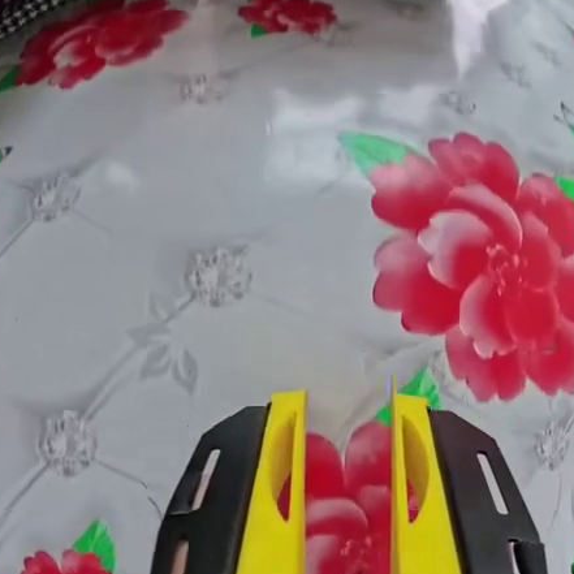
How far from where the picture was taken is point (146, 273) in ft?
0.72

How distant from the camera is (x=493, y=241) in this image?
25.3 centimetres

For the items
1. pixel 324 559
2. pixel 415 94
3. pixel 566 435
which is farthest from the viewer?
pixel 415 94

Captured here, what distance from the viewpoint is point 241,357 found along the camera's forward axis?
20.8 cm

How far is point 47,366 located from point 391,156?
268mm

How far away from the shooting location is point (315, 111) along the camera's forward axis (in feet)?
0.91

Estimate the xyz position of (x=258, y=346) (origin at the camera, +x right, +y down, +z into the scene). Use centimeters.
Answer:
(-1.7, 3.3, 21.1)

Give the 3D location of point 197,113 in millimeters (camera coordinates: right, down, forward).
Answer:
(-69, -130, 267)

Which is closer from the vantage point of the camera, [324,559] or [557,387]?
[324,559]

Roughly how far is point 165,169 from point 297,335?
0.14 metres

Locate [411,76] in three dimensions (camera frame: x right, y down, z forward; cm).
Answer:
(10.3, -20.2, 31.0)

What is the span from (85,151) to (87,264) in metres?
0.09

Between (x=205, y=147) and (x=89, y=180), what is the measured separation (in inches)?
3.21

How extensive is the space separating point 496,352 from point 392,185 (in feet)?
0.46

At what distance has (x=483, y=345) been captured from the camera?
0.22 m

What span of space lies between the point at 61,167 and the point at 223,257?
146 millimetres

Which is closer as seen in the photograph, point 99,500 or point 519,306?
point 99,500

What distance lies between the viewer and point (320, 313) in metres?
0.22

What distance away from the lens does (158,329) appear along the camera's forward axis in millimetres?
210

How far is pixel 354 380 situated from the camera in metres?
0.21

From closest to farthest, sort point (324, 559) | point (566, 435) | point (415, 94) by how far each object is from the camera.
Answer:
point (324, 559)
point (566, 435)
point (415, 94)

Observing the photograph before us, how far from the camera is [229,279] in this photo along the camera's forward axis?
22.3 centimetres

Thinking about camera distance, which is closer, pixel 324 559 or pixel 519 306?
pixel 324 559
